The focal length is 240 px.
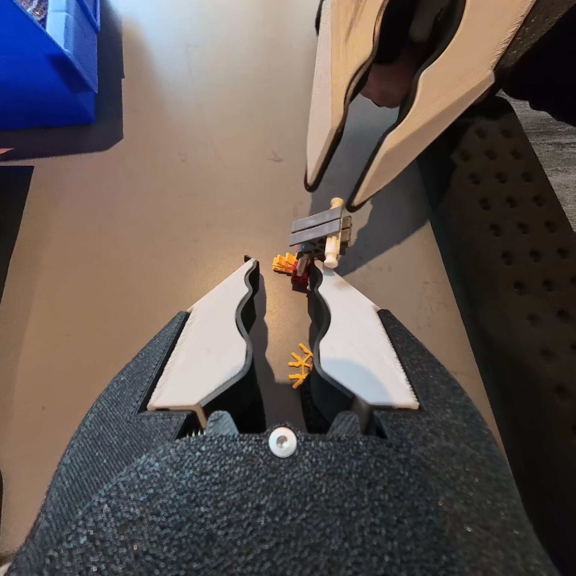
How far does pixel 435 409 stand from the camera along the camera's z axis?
61 mm

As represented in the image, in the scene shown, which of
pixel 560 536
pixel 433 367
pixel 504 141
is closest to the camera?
pixel 433 367

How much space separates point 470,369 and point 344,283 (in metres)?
0.13

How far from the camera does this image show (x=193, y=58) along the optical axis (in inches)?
8.71

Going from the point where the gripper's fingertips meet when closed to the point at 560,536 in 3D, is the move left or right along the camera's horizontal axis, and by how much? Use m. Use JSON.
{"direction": "right", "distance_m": 0.148}

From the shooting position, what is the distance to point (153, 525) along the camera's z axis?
0.04 meters

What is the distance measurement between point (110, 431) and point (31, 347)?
0.496ft

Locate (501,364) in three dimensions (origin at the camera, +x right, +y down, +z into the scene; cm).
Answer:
(13.6, 4.9, 15.5)

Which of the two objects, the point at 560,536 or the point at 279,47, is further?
the point at 279,47

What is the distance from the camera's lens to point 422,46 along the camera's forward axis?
11.6 centimetres

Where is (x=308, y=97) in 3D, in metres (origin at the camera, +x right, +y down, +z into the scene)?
(0.019, -0.173, 0.219)

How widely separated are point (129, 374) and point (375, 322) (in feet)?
0.27

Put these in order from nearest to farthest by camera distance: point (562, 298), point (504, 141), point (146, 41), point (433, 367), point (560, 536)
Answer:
point (433, 367) → point (560, 536) → point (562, 298) → point (504, 141) → point (146, 41)

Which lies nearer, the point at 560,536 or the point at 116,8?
the point at 560,536

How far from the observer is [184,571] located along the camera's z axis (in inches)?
1.43

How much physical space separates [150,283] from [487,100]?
12.34 inches

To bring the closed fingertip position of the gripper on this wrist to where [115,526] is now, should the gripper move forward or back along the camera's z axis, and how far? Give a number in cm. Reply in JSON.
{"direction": "back", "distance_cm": 11.1}

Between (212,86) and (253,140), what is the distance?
67 mm

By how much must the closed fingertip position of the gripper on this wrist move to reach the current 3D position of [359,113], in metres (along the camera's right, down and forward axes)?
(0.065, -0.142, 0.067)

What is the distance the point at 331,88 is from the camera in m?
0.09

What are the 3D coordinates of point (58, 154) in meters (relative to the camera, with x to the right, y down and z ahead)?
(-0.177, -0.103, 0.186)

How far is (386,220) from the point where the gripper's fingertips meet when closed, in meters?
0.10

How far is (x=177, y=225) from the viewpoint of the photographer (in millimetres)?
179

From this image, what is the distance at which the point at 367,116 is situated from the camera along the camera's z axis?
21.8cm

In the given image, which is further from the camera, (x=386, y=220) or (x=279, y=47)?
(x=279, y=47)

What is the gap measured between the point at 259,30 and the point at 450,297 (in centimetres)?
30.4

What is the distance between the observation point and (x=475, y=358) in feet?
0.55
